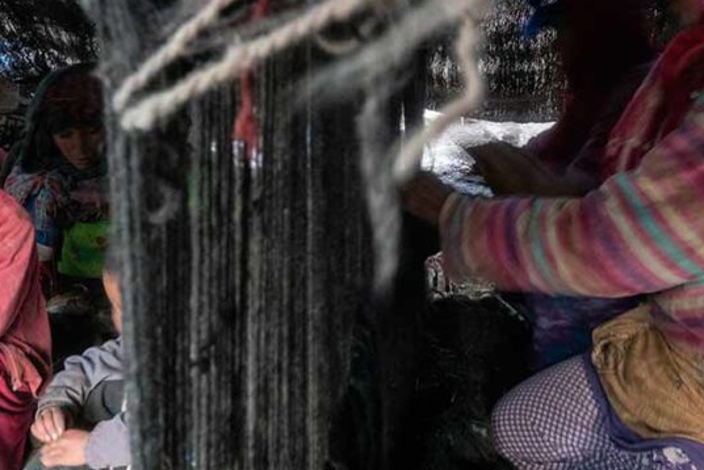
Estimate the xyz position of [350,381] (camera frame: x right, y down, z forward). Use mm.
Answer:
(0, 292, 1374)

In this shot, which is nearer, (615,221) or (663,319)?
(615,221)

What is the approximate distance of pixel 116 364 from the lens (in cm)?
232

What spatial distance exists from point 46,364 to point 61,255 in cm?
121

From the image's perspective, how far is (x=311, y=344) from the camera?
1112 millimetres

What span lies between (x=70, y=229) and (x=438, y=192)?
2.80 m

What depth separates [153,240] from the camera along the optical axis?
2.24ft

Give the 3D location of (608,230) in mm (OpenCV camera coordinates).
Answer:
(493, -10, 1239)

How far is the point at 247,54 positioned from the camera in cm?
55

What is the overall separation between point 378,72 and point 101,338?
2.69 meters

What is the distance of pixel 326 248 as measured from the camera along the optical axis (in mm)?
1119

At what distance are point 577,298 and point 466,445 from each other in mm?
563

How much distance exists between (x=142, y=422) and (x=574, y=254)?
34.1 inches

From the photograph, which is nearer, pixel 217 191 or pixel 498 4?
pixel 217 191

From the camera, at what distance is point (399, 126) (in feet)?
4.91

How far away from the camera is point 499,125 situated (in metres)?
8.86

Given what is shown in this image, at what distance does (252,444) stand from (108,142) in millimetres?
513

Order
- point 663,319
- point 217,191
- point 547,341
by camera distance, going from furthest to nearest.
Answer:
point 547,341 > point 663,319 > point 217,191

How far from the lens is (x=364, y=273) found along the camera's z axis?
4.53 feet

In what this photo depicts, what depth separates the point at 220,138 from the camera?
2.43 ft

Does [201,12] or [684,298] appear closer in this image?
[201,12]

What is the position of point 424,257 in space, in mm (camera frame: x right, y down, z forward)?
(229, 67, 2045)

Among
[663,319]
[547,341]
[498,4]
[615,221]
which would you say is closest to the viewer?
[615,221]
